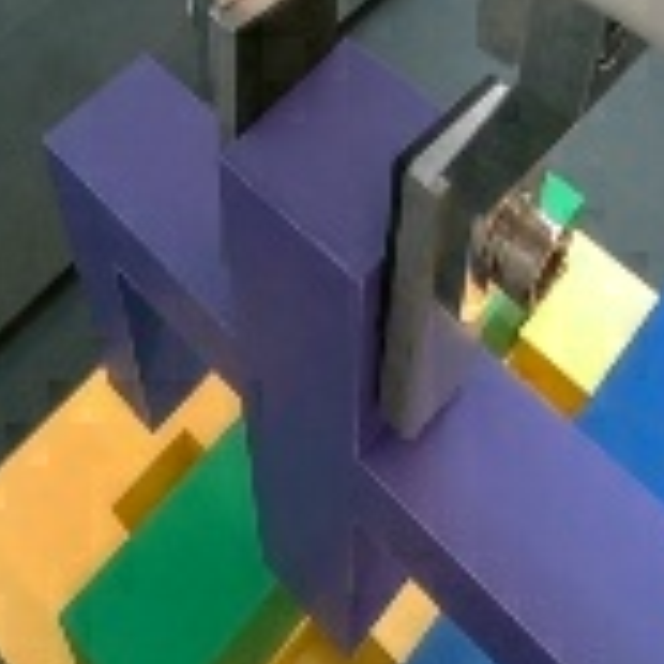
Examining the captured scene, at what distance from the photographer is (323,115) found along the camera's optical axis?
140 mm

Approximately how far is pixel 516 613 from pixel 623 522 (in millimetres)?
23

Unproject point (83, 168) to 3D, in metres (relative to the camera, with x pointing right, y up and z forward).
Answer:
(-0.054, 0.026, 0.184)

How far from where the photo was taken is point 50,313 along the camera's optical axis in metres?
0.37

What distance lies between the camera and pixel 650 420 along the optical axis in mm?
254

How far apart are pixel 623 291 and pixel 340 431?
0.658 ft

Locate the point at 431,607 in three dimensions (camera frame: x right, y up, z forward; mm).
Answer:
(30, -62, 248)

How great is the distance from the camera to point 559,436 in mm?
150

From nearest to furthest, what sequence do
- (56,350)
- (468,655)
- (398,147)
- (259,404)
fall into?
(398,147)
(259,404)
(468,655)
(56,350)

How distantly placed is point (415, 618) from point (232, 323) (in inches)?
4.50

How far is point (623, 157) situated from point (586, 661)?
336 millimetres

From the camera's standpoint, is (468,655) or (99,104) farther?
(468,655)

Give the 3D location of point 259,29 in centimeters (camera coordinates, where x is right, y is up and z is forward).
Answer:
(-1.1, 3.4, 13.2)

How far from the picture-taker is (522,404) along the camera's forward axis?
0.505 ft

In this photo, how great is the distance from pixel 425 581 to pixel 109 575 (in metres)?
0.11

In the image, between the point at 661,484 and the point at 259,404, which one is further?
the point at 661,484

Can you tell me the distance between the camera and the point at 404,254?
0.396ft

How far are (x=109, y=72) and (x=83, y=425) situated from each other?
0.15m

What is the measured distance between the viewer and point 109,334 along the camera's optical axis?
21.8cm

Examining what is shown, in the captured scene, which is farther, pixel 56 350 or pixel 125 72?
pixel 56 350

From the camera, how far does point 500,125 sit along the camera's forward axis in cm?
11.6

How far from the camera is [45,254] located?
0.36 metres

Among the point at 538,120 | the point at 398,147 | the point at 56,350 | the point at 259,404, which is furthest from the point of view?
the point at 56,350
